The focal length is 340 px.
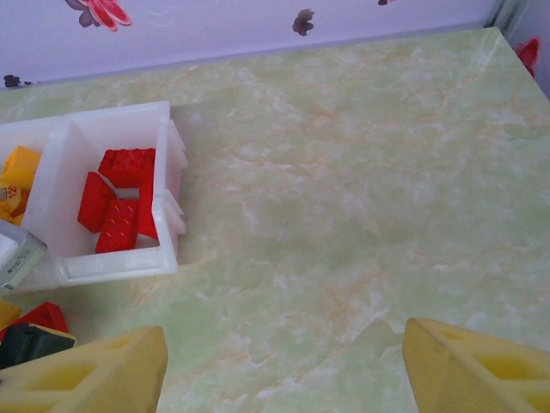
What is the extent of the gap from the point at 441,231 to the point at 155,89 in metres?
0.433

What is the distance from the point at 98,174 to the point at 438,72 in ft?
1.533

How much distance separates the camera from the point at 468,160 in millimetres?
392

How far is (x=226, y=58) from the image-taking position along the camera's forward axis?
0.537 m

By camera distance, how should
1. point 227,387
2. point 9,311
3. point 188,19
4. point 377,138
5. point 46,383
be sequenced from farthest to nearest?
point 188,19, point 377,138, point 9,311, point 227,387, point 46,383

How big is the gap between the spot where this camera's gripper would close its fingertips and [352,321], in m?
0.242

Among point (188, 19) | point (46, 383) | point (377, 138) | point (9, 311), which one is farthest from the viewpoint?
point (188, 19)

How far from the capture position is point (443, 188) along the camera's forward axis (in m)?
0.377

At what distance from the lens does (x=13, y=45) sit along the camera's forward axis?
49.8 cm

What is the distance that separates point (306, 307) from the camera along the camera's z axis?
0.323m

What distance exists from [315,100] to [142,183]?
252 mm

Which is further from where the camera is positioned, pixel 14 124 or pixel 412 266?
pixel 14 124

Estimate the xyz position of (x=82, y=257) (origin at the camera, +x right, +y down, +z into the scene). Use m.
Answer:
(-0.186, 0.048, 0.317)

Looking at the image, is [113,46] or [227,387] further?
[113,46]

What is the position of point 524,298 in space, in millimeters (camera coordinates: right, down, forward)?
(233, 86, 312)

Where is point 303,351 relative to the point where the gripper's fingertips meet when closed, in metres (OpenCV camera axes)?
(0.022, 0.095, 0.211)

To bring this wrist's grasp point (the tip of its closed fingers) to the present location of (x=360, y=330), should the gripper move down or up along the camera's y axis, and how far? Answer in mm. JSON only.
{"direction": "down", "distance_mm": 78}

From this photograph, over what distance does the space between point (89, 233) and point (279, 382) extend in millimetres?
260

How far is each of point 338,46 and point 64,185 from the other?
43.5 cm

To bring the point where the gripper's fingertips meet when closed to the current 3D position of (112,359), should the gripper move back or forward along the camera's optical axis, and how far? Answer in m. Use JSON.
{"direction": "back", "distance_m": 0.022}

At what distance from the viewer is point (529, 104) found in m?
0.428

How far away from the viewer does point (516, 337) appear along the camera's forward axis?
296 millimetres

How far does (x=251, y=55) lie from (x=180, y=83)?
0.401 feet

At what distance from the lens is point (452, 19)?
529 mm

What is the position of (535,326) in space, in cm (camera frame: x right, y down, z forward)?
(23.3, 10.8, 29.9)

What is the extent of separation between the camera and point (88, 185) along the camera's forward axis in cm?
37.1

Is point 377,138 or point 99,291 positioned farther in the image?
point 377,138
